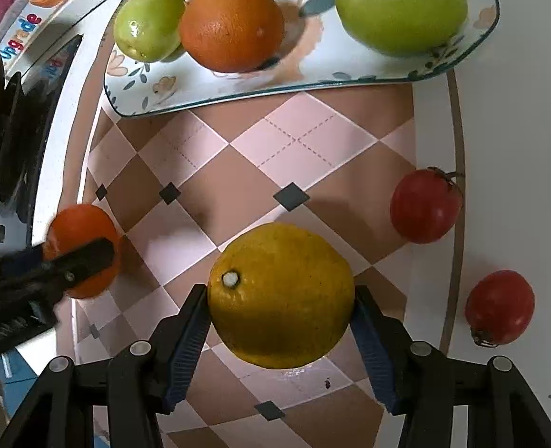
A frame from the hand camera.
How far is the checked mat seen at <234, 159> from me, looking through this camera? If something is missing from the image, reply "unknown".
Around 16.1 cm.
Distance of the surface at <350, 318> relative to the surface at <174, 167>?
Around 13.7 cm.
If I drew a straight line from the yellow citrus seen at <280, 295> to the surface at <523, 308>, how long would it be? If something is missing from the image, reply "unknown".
Around 9.6 cm.
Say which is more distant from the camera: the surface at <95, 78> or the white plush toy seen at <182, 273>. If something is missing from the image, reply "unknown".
unknown
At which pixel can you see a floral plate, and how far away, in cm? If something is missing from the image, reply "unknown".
<329, 80>, 11.5 cm
